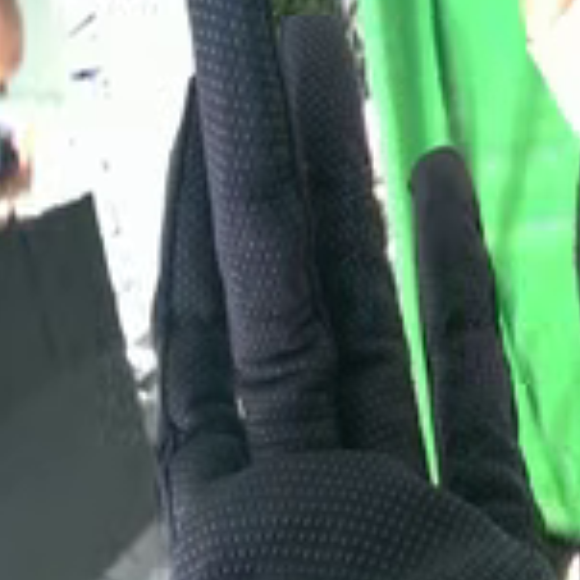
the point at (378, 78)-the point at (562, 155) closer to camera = the point at (562, 155)
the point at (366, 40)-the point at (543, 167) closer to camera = the point at (543, 167)
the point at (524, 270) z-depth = 1.31 metres
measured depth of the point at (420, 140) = 1.44 metres
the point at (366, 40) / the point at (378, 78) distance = 0.08 metres
